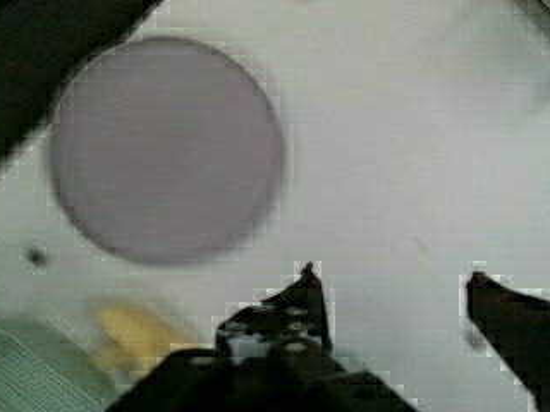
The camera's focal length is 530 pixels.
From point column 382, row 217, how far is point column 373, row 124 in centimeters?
8.2
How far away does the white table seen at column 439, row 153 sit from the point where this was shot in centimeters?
46.2
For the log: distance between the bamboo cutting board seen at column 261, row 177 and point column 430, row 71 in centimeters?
bamboo cutting board not found
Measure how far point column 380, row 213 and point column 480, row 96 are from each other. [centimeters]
13.6
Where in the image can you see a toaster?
not found
